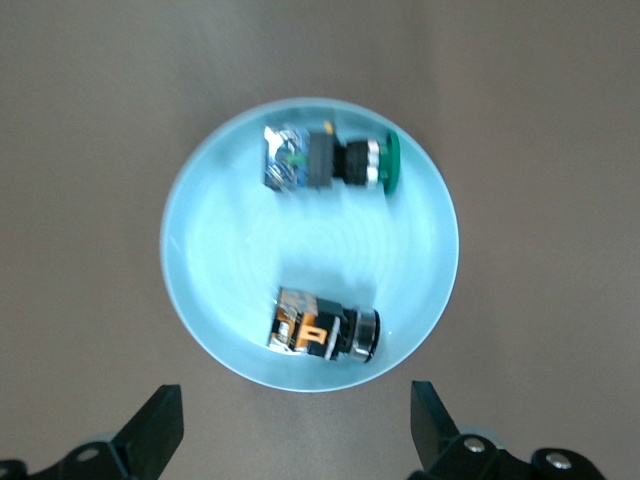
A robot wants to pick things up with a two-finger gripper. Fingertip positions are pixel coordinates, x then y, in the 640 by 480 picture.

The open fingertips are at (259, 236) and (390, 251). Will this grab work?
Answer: No

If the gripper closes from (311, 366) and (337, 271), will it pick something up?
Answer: Yes

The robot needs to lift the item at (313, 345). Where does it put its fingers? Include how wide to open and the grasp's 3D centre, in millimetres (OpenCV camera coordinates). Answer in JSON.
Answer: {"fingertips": [[312, 369], [336, 268]], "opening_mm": 72, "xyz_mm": [1, 50, 258]}

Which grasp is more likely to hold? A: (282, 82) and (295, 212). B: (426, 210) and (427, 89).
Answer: A

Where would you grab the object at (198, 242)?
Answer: [[313, 216], [320, 75]]

